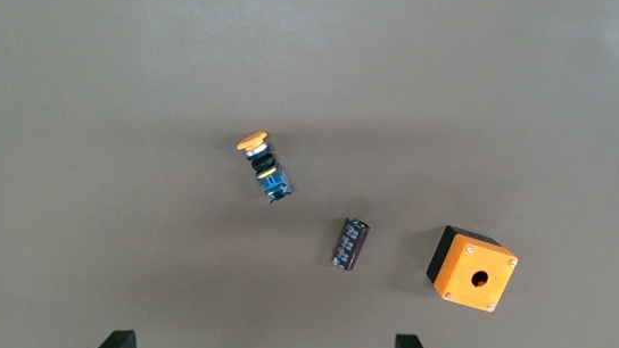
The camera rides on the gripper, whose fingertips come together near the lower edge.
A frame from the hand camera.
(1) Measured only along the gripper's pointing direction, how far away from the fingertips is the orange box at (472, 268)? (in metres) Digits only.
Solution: 0.355
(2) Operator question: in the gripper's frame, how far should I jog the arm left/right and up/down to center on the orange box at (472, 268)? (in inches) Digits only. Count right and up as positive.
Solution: (8.8, -3.3)
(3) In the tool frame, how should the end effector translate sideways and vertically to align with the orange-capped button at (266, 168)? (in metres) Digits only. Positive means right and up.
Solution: (-0.023, 0.037)
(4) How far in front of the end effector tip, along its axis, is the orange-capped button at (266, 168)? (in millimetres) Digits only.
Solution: 359
